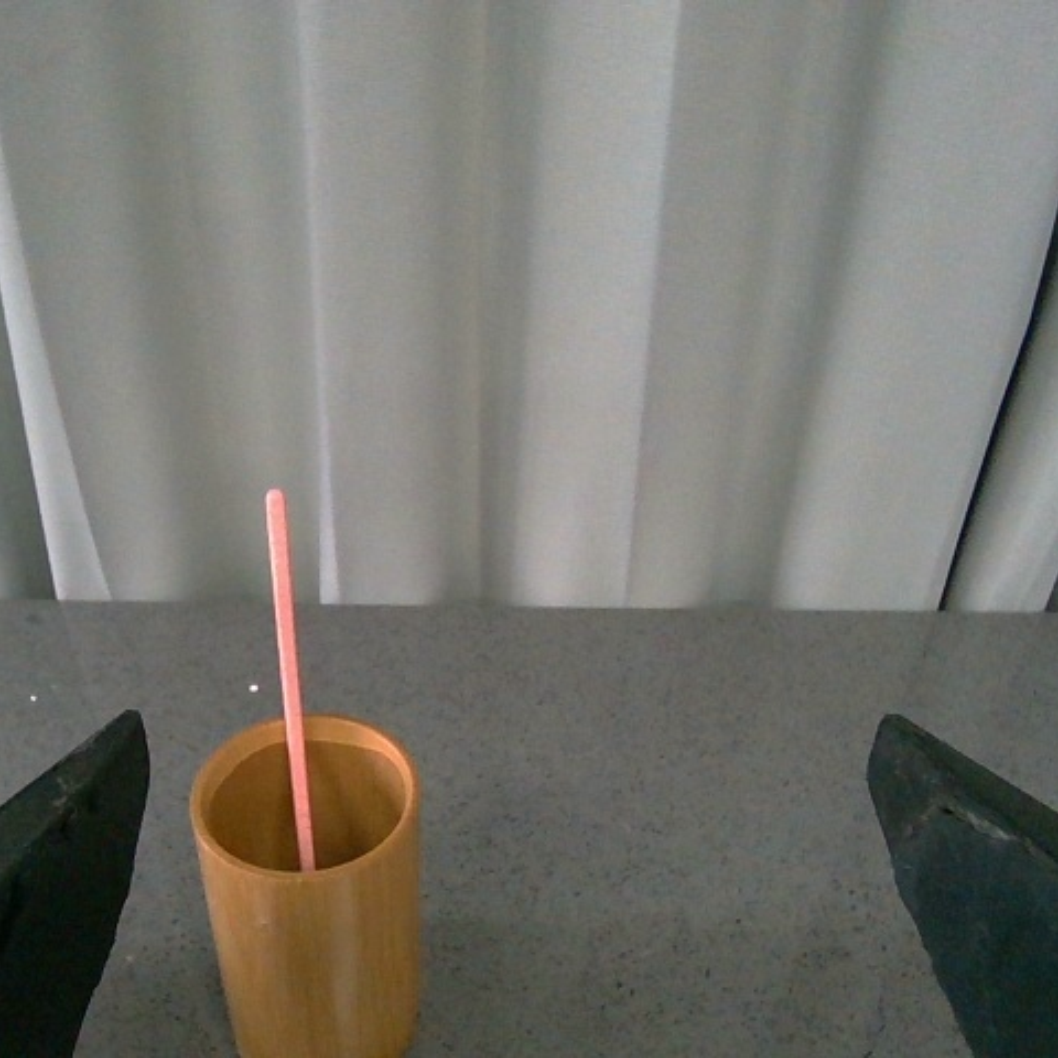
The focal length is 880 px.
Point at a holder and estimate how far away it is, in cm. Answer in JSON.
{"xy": [307, 887], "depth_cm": 28.1}
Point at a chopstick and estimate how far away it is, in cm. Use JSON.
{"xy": [287, 660], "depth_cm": 33.4}
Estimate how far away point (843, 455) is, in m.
0.587
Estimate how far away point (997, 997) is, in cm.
8.1
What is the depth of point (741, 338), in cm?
54.9
